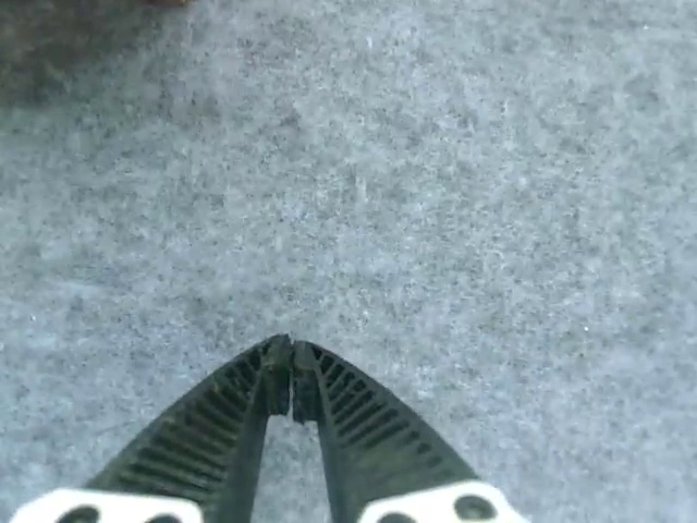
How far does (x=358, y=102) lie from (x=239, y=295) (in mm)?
69

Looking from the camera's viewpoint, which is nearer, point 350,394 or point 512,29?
point 350,394

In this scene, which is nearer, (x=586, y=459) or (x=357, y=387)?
(x=357, y=387)

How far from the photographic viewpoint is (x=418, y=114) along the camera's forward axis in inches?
5.97

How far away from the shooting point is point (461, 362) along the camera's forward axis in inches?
5.58

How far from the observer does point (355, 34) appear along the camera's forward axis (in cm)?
15.4

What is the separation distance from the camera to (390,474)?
0.086 m

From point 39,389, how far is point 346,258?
0.297 ft

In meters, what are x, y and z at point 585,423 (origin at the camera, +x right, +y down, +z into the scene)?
(0.065, 0.046, 0.139)

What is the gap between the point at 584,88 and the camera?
0.153 meters

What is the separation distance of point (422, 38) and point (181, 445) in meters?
0.133

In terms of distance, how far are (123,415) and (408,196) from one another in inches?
3.93

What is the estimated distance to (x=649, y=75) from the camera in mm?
154

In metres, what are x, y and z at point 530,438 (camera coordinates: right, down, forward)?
(0.049, 0.050, 0.138)

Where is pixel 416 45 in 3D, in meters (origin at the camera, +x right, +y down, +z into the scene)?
(0.019, -0.068, 0.155)

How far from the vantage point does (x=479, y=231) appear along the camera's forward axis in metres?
0.147

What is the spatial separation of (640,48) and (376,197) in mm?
97

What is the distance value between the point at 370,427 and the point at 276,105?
10.1 centimetres

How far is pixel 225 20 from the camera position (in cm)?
15.3

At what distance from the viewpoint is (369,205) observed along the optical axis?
148 mm
